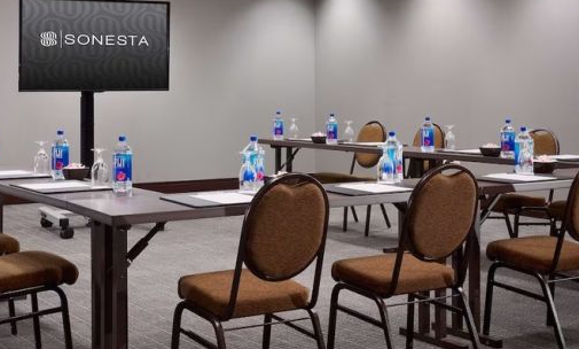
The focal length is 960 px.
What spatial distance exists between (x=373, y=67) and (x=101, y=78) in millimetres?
3568

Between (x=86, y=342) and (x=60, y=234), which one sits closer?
(x=86, y=342)

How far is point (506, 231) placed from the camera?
7670 millimetres

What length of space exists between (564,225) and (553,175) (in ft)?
2.90

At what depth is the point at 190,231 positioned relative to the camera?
7746 mm

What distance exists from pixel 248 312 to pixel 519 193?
3.82 m

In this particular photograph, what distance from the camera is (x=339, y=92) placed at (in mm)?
10614

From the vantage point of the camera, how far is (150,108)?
32.8ft

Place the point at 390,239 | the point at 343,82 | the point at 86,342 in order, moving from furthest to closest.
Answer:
1. the point at 343,82
2. the point at 390,239
3. the point at 86,342

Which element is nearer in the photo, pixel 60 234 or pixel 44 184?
pixel 44 184

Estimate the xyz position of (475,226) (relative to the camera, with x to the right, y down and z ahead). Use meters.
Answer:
(0.79, 0.22, 4.12)

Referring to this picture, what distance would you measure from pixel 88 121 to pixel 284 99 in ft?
11.4

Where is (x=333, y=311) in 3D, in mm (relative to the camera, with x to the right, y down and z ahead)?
(175, 551, 3870)

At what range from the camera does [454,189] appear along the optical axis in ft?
11.9

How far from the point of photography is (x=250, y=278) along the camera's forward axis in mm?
3569

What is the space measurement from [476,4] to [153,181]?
3788 mm

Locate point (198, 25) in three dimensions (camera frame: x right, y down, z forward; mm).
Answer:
(-971, -1592, 10192)

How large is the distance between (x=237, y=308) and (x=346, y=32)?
752 centimetres

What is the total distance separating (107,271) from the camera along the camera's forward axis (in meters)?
3.50

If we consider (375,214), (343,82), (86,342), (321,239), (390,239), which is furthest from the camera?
(343,82)

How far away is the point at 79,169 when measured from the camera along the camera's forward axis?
15.1ft

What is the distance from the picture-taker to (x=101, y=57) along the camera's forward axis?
7.33 metres

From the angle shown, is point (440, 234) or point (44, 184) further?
point (44, 184)
